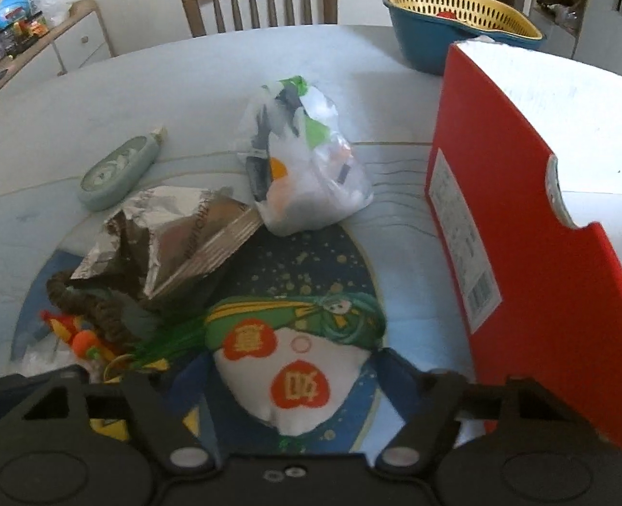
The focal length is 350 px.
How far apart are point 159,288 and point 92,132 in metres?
0.276

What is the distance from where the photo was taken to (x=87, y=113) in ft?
1.157

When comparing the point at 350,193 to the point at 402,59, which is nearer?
the point at 350,193

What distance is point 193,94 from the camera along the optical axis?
1.121 ft

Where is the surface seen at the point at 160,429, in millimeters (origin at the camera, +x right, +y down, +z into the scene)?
(-29, 34, 60)

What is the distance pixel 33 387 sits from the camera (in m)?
0.100

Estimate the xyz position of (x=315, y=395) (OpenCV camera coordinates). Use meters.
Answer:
(0.002, 0.054, 0.131)

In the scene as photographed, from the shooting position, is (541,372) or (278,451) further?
(278,451)

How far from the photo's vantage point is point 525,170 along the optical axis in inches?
4.48

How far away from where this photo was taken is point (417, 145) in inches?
10.68

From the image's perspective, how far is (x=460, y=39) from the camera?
0.273 meters

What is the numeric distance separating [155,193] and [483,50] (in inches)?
7.71

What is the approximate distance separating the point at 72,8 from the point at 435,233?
131.0 centimetres

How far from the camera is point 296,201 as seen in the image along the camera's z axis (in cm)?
19.7

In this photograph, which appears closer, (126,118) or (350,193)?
(350,193)

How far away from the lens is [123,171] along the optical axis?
251 mm

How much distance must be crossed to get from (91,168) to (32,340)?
0.493 feet

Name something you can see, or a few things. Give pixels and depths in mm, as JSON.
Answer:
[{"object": "open red shoe box", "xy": [546, 239], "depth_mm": 105}, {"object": "plastic bag", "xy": [304, 172], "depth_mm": 193}, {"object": "mat", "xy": [314, 278], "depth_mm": 203}, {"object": "grey-green tape dispenser", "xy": [121, 172], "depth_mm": 251}, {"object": "foil packet", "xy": [169, 239], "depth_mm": 168}]
